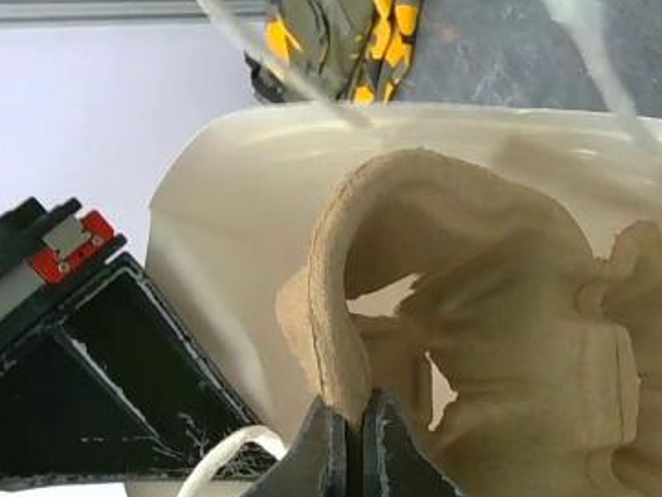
Can you see whether the spot at pixel (466, 187) or the spot at pixel (178, 105) is farther from the camera?
spot at pixel (178, 105)
What is the distance between the spot at pixel (343, 494) and the pulp cup carrier near (541, 351), measured point to point? I need it in millimetres. Digits only.
89
Distance of the pulp cup carrier near (541, 351) from the lens? I need it in millimetres. Digits only.
164
Distance from camera to the spot at pixel (628, 384): does it exceed 240 millimeters?
Nope.
Which is at a greater distance from the camera, the spot at pixel (560, 329) or the spot at pixel (85, 10)?
spot at pixel (85, 10)
Need depth of the spot at pixel (343, 494) from the camera. I need it in millimetres. Digits only.
90
Check: the spot at pixel (88, 8) nearer than 1600 millimeters to camera?
Yep.
I want to know how far the spot at pixel (628, 384) is from the spot at pixel (88, 8). I need it in millimetres. Digits only.
867
